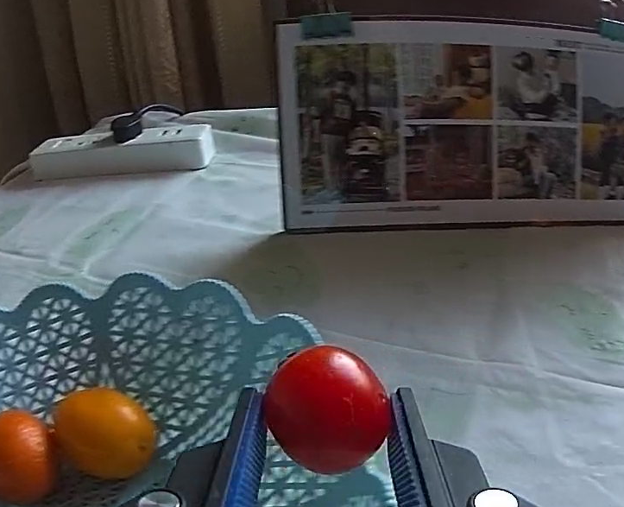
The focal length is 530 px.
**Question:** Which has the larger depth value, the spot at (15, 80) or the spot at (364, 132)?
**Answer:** spot at (15, 80)

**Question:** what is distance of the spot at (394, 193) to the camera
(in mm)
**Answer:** 355

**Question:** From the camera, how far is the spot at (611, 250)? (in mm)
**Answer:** 324

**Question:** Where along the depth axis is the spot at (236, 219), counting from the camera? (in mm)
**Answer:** 385

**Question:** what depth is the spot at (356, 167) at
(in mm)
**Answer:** 351

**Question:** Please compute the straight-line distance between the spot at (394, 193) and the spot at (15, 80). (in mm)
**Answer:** 697

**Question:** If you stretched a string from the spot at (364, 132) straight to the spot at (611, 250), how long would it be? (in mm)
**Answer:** 188

